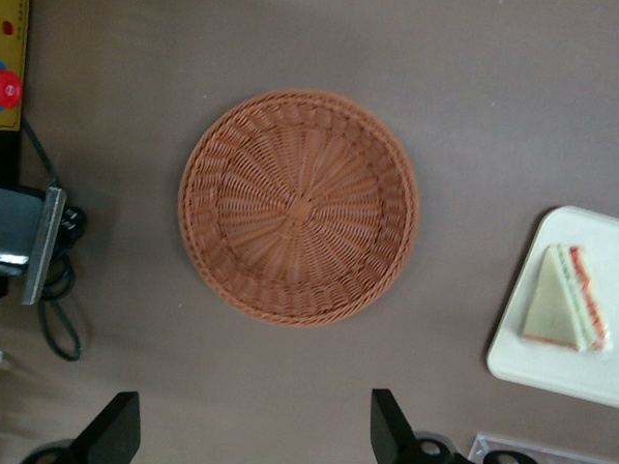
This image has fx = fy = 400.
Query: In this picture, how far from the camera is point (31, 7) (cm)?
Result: 48.9 centimetres.
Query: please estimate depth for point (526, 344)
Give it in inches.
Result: 22.9 inches.
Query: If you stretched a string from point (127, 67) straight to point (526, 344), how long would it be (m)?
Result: 0.665 metres.
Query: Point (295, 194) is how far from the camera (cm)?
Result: 52.9 centimetres.
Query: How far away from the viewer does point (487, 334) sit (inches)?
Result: 22.9 inches.
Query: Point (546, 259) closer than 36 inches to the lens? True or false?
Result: True.
